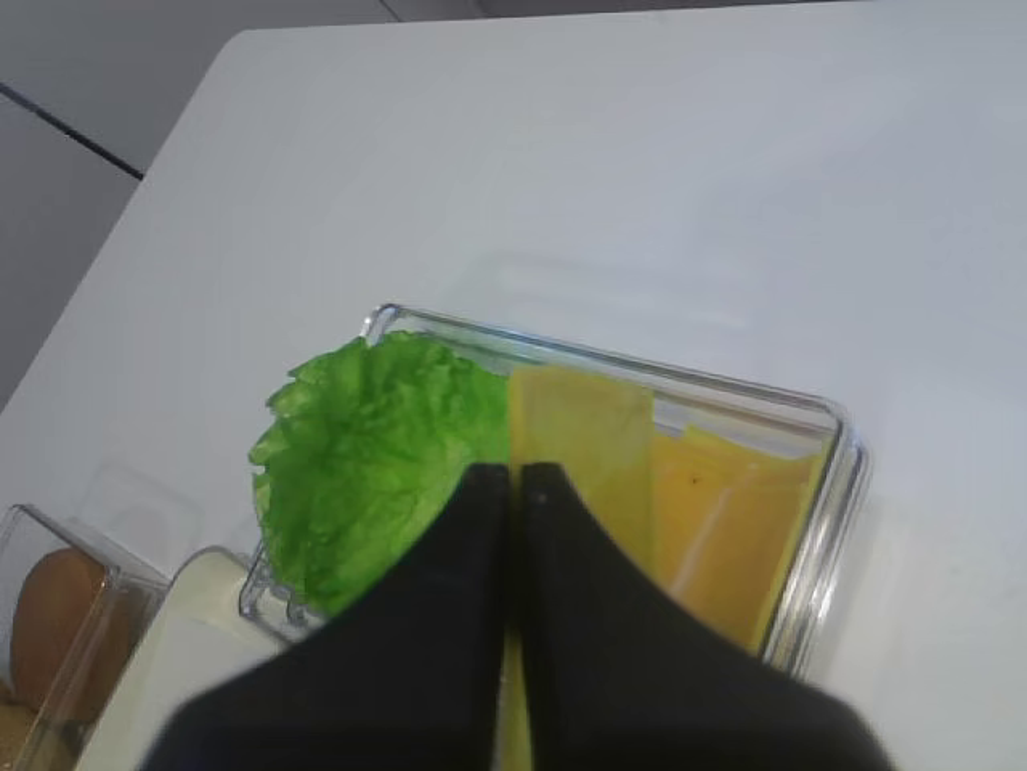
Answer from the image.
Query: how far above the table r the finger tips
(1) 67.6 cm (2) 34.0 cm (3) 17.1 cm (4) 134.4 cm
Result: 3
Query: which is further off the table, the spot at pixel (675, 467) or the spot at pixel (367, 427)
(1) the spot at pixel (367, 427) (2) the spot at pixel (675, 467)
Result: 1
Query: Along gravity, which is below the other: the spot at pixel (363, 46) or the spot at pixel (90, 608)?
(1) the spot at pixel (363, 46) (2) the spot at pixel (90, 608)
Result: 1
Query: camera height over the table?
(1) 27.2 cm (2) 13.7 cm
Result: 1
